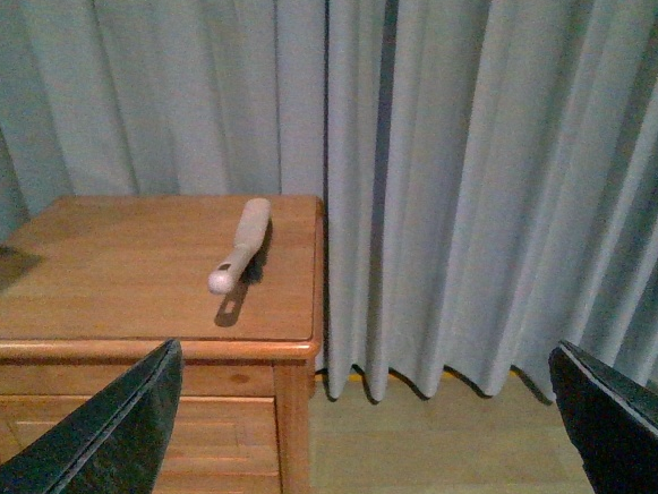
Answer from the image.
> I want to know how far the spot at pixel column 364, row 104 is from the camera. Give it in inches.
29.1
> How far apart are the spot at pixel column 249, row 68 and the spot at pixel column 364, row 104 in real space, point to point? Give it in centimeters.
19.7
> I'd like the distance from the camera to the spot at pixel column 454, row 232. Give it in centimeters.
82.7
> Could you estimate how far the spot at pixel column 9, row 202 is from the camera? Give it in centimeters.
81.8
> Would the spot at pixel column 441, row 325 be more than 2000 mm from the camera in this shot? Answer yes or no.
No.
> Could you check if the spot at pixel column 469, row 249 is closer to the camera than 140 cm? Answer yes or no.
Yes.
